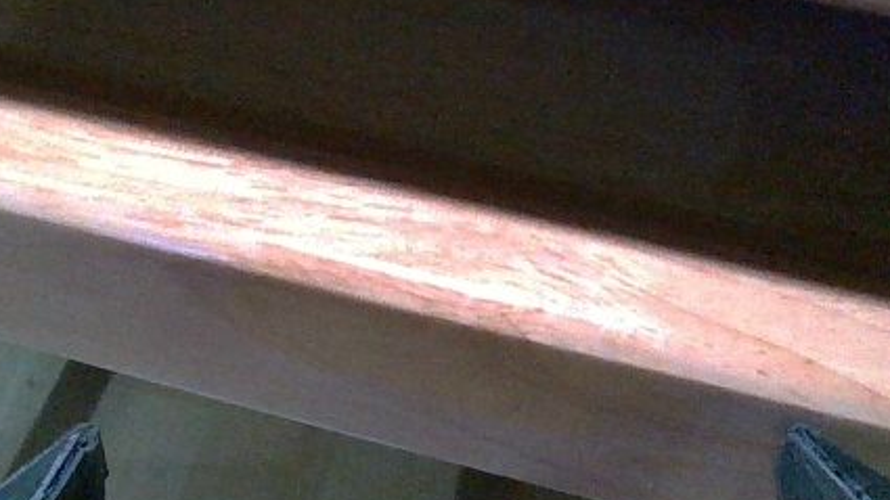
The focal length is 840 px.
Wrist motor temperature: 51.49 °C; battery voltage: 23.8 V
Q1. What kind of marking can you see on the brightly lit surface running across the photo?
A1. It has a streaky wood-grain pattern.

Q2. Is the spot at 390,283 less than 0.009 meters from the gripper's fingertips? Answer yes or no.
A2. No

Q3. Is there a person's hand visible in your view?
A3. No, there is no hand in view.

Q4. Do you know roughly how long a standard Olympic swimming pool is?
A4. A standard Olympic swimming pool is 50 metres long.

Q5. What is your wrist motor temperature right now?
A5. My wrist motor temperature is 51.49 °C.

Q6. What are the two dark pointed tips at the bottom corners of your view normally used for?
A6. They are gripper fingers, normally used for grasping and holding objects.

